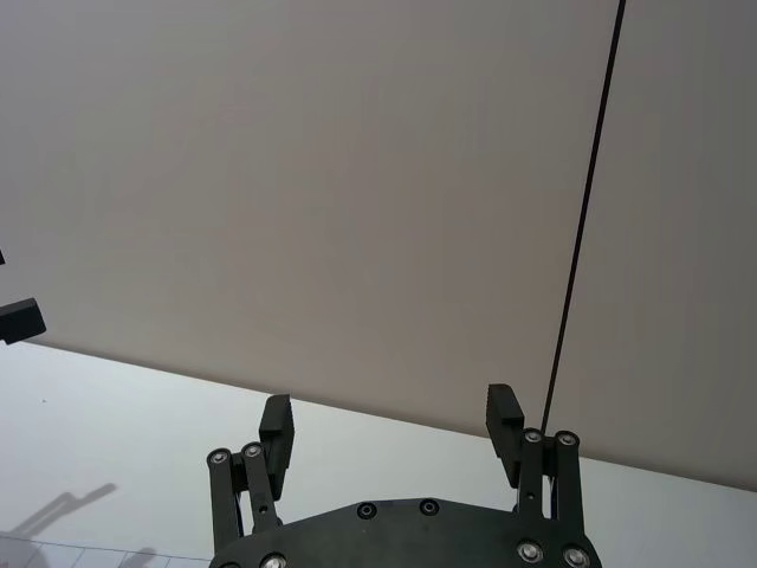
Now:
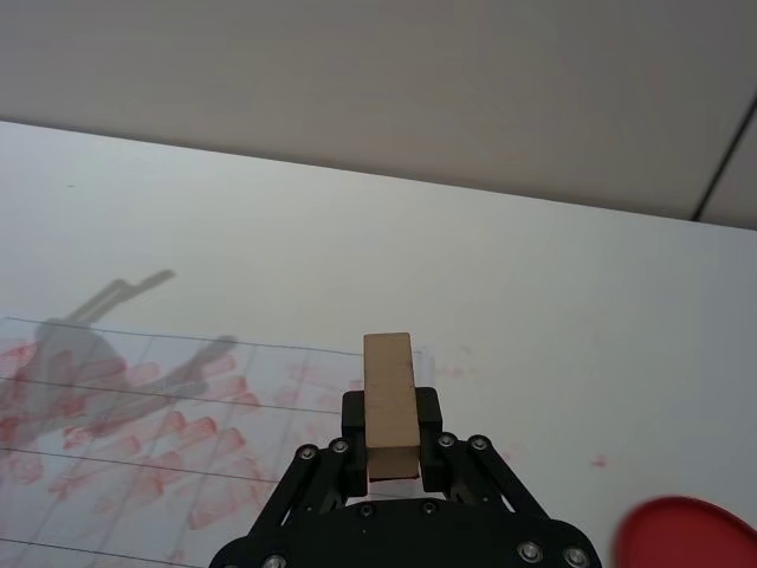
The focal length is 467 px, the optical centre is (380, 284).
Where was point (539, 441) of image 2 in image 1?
out of view
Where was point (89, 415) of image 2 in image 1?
out of view
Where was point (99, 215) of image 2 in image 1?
[64, 432]
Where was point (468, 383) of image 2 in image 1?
out of view
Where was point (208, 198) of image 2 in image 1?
[158, 419]
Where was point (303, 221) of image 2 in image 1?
[232, 443]
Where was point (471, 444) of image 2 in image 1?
on the gripper
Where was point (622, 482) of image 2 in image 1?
out of view
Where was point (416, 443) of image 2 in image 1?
out of view
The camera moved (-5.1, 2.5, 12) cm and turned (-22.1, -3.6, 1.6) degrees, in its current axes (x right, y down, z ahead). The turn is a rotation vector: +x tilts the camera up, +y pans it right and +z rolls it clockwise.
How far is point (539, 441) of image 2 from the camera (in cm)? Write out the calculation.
Same point in image 1: out of view, so can't triangulate
Depth by eye ≈ 24.5 cm
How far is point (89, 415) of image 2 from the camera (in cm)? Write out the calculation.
Same point in image 1: out of view, so can't triangulate
Depth by eye ≈ 25.8 cm
